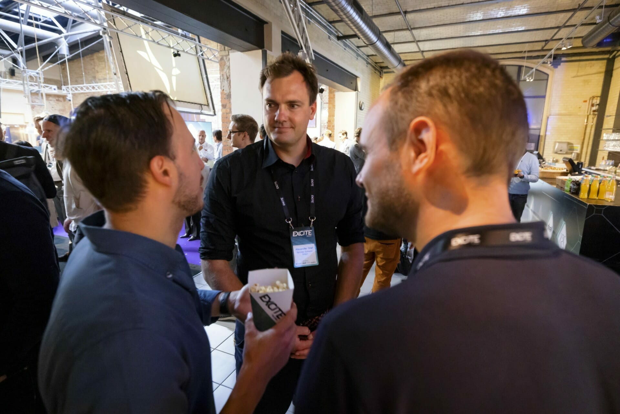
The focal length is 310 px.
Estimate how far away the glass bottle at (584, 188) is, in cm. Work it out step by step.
Opposite edges: (586, 174), (582, 198)
True size ≈ 29.7 cm
Apparent size = √((586 - 582)² + (198 - 174)²) = 24 px
Depth = focal length · true size / apparent size = 310 · 29.7 / 24 = 383.6 cm
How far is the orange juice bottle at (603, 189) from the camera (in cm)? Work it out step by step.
Opposite edges: (604, 176), (600, 199)
True size ≈ 27.3 cm
Apparent size = √((604 - 600)² + (199 - 176)²) = 23 px
Depth = focal length · true size / apparent size = 310 · 27.3 / 23 = 368.0 cm
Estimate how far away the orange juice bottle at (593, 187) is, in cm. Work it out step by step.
Opposite edges: (596, 175), (592, 199)
True size ≈ 28.6 cm
Apparent size = √((596 - 592)² + (199 - 175)²) = 24 px
Depth = focal length · true size / apparent size = 310 · 28.6 / 24 = 369.4 cm
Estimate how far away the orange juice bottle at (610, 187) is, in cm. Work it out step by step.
Opposite edges: (613, 173), (609, 201)
True size ≈ 32.0 cm
Apparent size = √((613 - 609)² + (201 - 173)²) = 28 px
Depth = focal length · true size / apparent size = 310 · 32.0 / 28 = 354.3 cm
